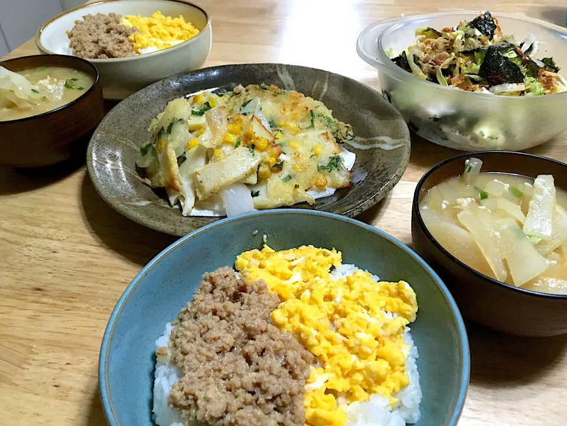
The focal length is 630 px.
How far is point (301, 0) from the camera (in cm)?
83.5
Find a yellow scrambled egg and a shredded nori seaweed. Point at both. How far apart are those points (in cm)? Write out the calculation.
Yellow scrambled egg: at (158, 31), depth ≈ 60.5 cm
Shredded nori seaweed: at (499, 68), depth ≈ 50.7 cm
Gap across the image ≈ 29.9 cm
Depth gap = 60.5 − 50.7 = 9.8 cm
Distance = √(gap across the image² + depth gap²) = √(29.9² + 9.8²) = 31.5 cm
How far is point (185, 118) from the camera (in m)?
0.49
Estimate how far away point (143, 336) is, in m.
0.37
